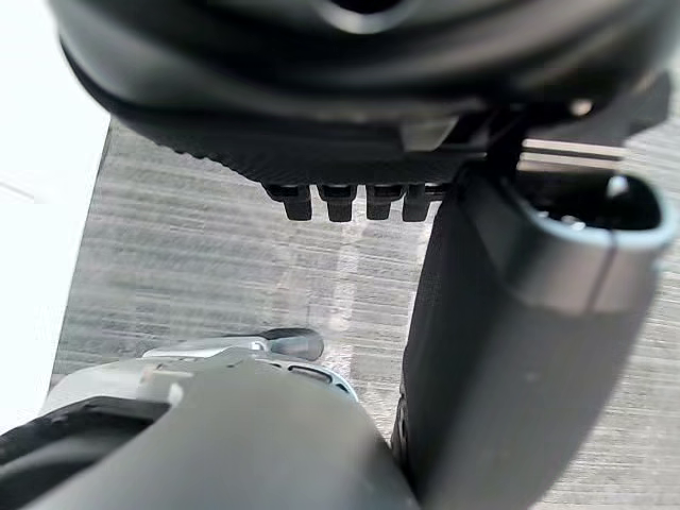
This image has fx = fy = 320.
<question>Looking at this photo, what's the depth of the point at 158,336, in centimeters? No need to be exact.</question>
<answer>The camera is 54 cm from the point at 158,336.</answer>
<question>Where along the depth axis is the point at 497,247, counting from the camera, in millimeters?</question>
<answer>47 mm from the camera.</answer>
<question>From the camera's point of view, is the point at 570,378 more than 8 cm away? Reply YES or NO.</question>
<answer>NO</answer>
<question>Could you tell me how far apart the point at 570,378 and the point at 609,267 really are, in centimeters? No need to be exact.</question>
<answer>Roughly 2 cm in a straight line.</answer>
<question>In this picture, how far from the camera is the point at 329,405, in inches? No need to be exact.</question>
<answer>Looks like 4 in.</answer>
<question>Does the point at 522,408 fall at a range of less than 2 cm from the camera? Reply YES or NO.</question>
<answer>NO</answer>
